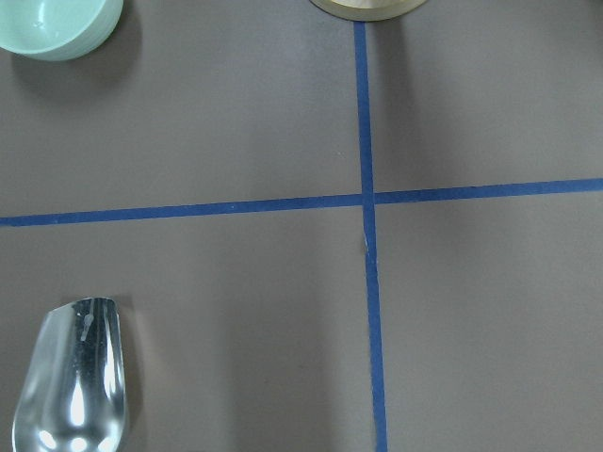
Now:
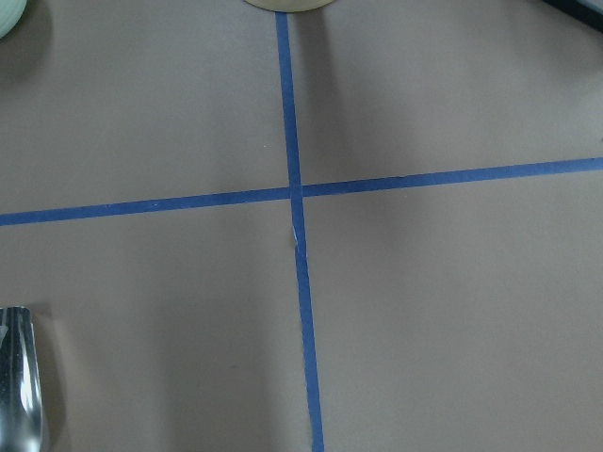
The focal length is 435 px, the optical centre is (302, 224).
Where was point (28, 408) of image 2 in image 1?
[111, 392]
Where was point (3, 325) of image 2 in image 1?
[89, 314]
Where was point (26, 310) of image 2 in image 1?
[111, 301]
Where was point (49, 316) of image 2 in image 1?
[131, 308]
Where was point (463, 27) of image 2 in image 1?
[546, 36]
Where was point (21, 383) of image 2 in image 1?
[104, 369]
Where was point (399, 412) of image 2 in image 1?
[465, 423]
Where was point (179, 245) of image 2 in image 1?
[253, 246]
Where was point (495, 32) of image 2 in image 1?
[580, 41]
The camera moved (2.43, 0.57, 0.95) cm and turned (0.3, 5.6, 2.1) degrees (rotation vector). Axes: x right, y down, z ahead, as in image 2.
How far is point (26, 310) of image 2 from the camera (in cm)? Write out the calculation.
Same point in image 1: (111, 301)
Lens distortion: small
Corrected for the turn = (111, 301) rotated by (-0.3, -5.6, -2.1) degrees = (61, 315)
Parallax in x = 61 − 26 = 35 px
Pixels from centre = 61 − 302 = -241 px
Depth = (focal length × move right − pixels from centre × move ahead) / parallax = (435 × 2.43 − (-241) × 0.95) / 35 = (1057.05 − (-228.95)) / 35 = 1286 / 35 = 36.7 cm
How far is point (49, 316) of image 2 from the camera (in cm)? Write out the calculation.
Same point in image 1: (131, 308)
Lens distortion: small
Corrected for the turn = (131, 308) rotated by (-0.3, -5.6, -2.1) degrees = (83, 321)
Parallax in x = 83 − 49 = 34 px
Pixels from centre = 83 − 302 = -219 px
Depth = (focal length × move right − pixels from centre × move ahead) / parallax = (435 × 2.43 − (-219) × 0.95) / 34 = (1057.05 − (-208.05)) / 34 = 1265.1 / 34 = 37.2 cm
